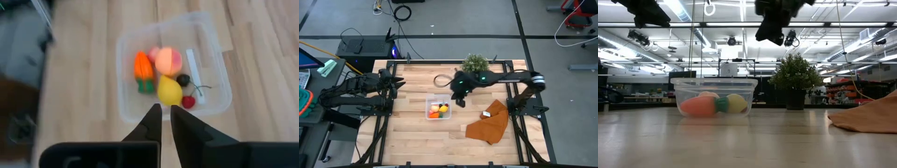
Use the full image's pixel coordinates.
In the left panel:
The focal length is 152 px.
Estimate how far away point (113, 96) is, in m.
0.333
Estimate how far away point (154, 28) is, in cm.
34.6
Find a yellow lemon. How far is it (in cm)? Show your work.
Pixel: (169, 91)
Endpoints: (169, 78), (169, 105)
Size in the image = 105 - 78 = 27 px
Real size ≈ 4.8 cm
Distance from the camera = focal length × real size / size in the image = 152 × 4.8 / 27 = 27.0 cm
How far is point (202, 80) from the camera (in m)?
0.286
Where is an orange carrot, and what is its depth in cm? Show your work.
Pixel: (143, 70)
Endpoints: (133, 72), (153, 72)
Size in the image = 153 - 133 = 20 px
Real size ≈ 3.8 cm
Distance from the camera = focal length × real size / size in the image = 152 × 3.8 / 20 = 28.9 cm
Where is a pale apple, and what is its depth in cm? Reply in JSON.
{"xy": [168, 61], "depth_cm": 26.6}
